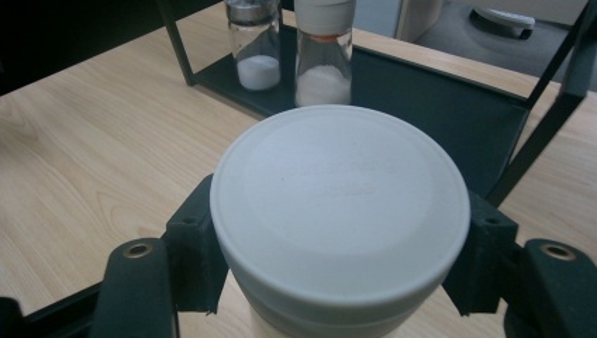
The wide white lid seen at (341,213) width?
6.2 cm wide.

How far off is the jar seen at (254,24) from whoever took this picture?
Maybe 36.7 cm.

